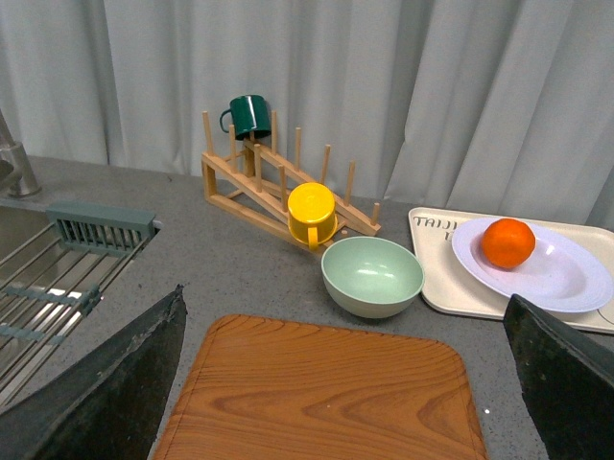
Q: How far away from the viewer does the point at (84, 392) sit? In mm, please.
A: 64 mm
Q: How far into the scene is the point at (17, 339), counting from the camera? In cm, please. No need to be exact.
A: 51 cm
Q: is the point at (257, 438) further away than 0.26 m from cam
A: Yes
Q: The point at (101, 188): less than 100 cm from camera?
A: Yes
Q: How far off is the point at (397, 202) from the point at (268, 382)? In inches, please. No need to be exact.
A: 19 in
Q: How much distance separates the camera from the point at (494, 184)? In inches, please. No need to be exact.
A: 28 in
